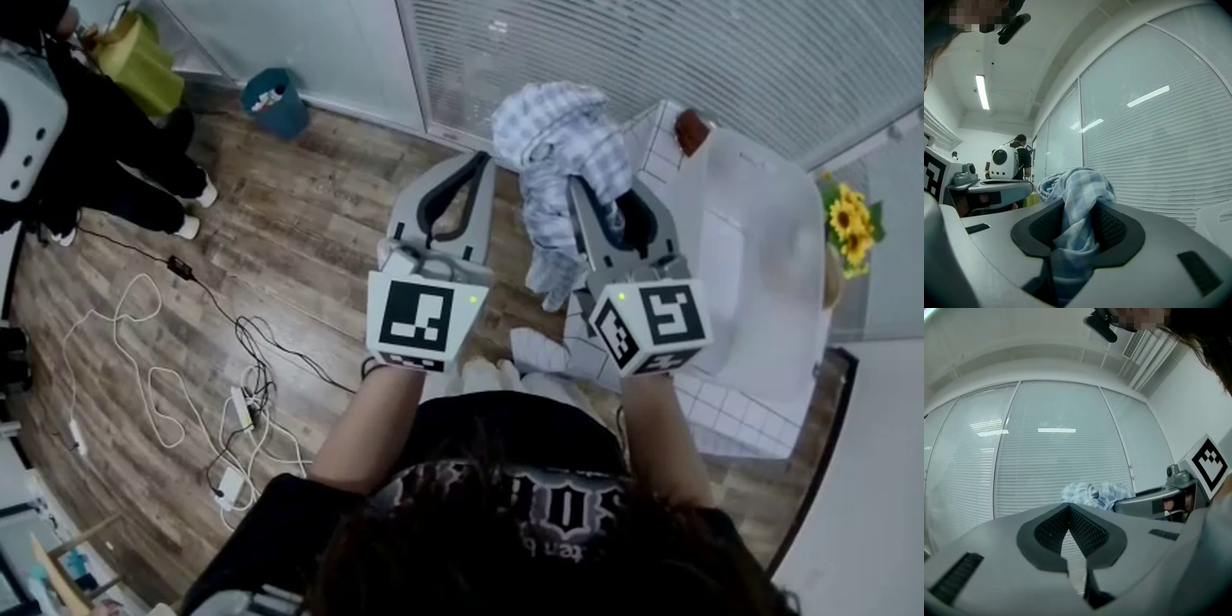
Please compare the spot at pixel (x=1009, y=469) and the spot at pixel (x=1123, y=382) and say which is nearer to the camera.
The spot at pixel (x=1009, y=469)
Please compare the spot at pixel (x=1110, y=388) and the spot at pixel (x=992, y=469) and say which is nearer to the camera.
The spot at pixel (x=992, y=469)
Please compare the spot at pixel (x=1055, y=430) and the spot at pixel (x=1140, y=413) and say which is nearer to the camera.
The spot at pixel (x=1055, y=430)
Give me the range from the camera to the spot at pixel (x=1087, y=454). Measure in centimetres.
70.4 cm
